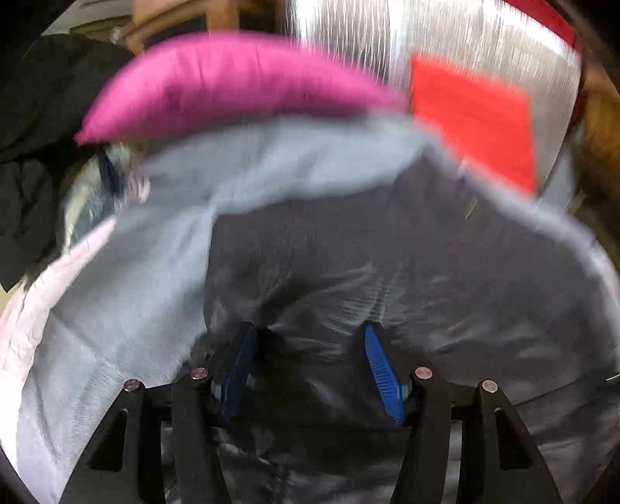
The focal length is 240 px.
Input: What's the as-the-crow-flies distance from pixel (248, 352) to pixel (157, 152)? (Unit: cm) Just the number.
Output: 31.0
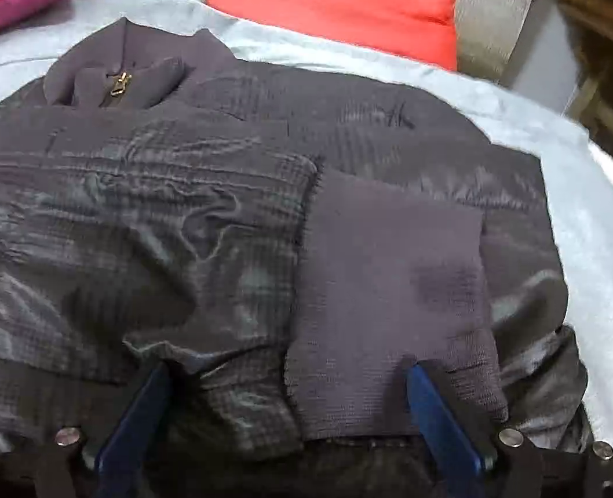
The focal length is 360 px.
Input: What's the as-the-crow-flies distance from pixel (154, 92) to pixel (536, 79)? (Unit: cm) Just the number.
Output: 82.9
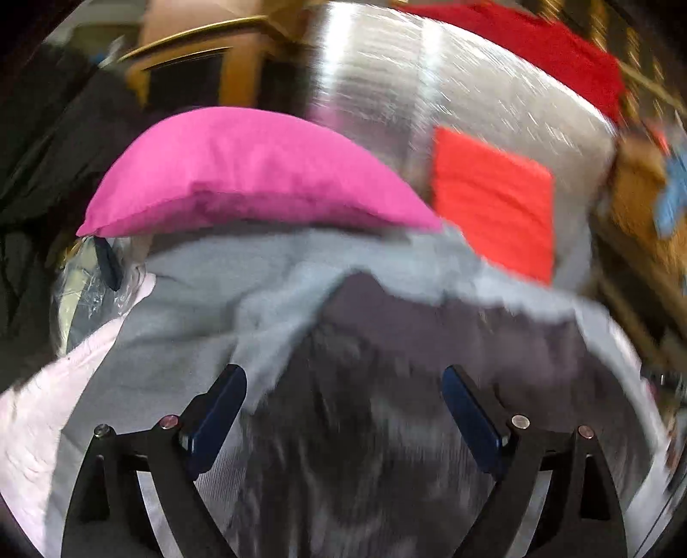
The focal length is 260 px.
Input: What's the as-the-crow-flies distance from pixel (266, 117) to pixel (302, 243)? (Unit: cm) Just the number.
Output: 15.8
